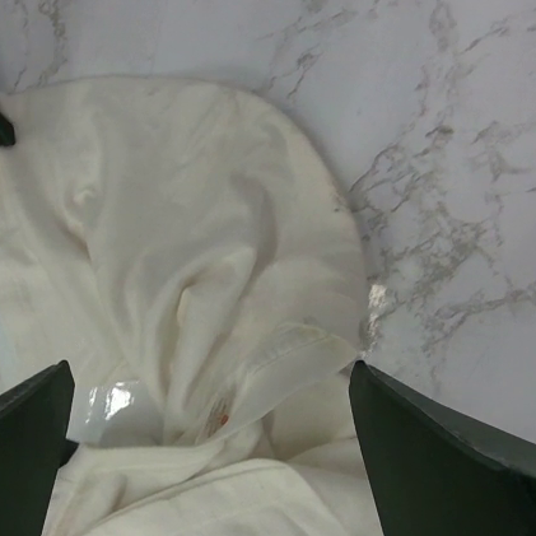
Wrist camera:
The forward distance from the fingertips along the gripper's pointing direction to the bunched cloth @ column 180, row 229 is 14.0 cm.
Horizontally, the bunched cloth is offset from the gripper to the left.
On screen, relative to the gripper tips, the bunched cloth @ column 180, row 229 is higher.
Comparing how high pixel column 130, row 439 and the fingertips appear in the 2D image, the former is lower.
